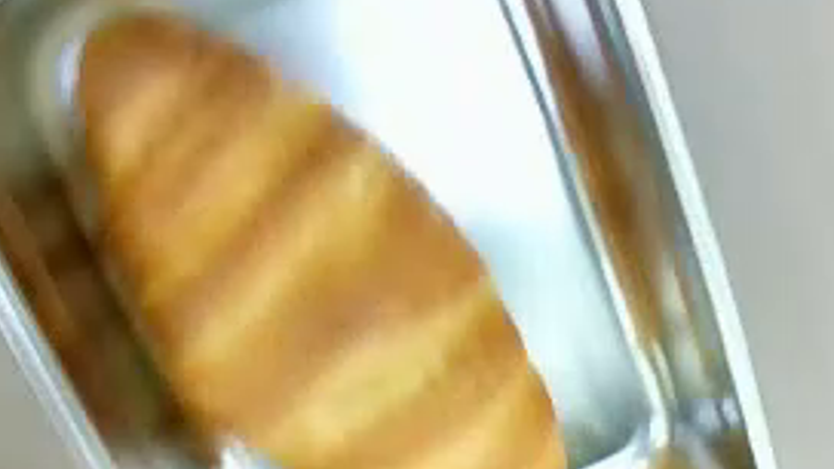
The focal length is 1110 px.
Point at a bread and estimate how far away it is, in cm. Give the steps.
Position in the image: (311, 271)
Endpoints: (157, 368), (439, 207)
Size in pixels = sqrt((439 - 157)**2 + (368 - 207)**2) = 325 px
Physical size ~ 6.7 cm
Distance from the camera = focal length * physical size / size in pixels = 1110 * 6.7 / 325 = 22.9 cm
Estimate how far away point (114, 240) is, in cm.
22.5
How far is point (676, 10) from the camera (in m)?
0.244
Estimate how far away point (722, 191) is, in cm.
26.3
